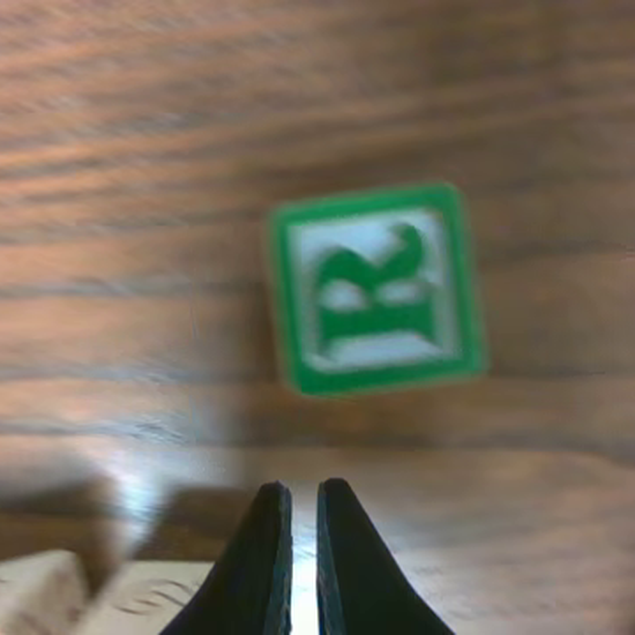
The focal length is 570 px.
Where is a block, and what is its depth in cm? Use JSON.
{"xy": [378, 325], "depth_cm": 8.9}
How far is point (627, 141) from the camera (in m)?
0.115
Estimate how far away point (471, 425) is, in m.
0.118
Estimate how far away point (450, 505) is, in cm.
11.9
